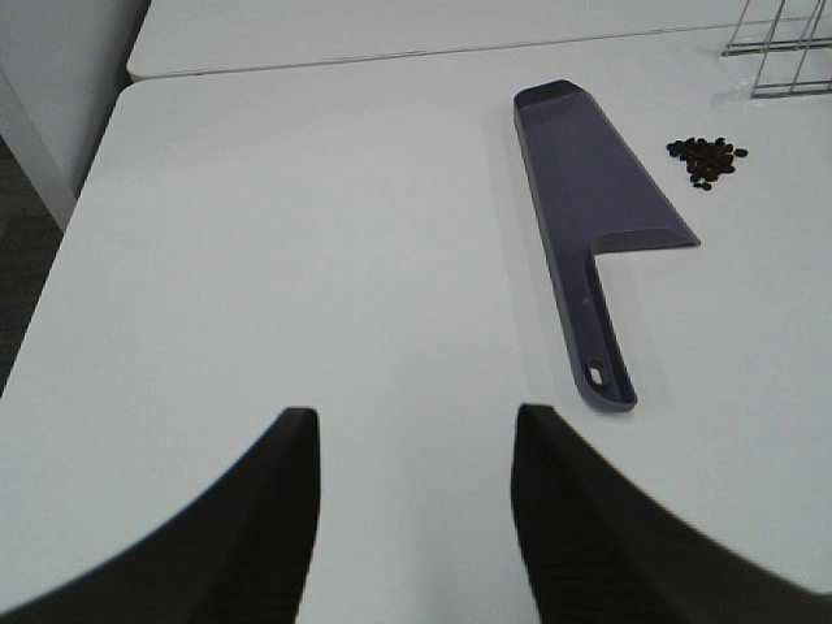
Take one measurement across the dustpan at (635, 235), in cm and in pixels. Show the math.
Actual span ≈ 11.6 cm
Edges: (546, 256), (685, 224)
Span in pixels = √((685 − 546)² + (256 − 224)²) = 143 px
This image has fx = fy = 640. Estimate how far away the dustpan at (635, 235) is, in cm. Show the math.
Depth = focal length × actual span / span in pixels = 640 × 11.6 / 143 = 51.9 cm
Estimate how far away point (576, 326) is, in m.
0.44
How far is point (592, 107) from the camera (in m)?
0.61
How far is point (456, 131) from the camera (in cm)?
60.6
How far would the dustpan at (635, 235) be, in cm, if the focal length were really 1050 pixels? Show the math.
Depth = focal length × actual span / span in pixels = 1050 × 11.6 / 143 = 85.2 cm
